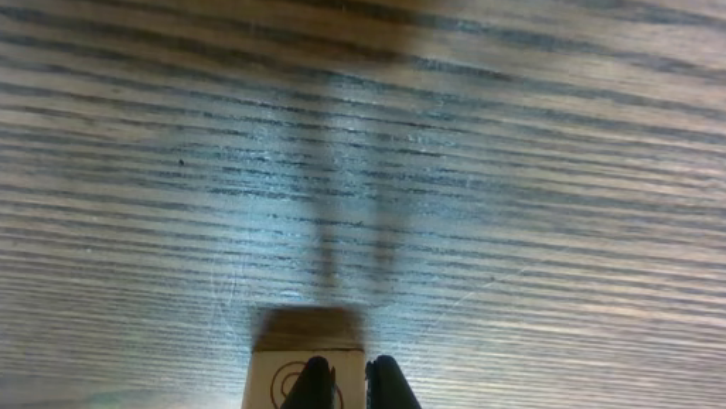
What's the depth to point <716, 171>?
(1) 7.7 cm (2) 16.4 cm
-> (1) 7.7 cm
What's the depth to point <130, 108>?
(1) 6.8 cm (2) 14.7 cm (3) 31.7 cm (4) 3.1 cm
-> (1) 6.8 cm
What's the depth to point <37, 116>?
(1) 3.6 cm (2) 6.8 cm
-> (2) 6.8 cm
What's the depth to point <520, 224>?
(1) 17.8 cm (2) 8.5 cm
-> (2) 8.5 cm
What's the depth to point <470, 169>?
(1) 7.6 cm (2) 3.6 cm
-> (1) 7.6 cm
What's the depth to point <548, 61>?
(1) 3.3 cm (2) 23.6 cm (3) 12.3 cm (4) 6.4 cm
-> (4) 6.4 cm
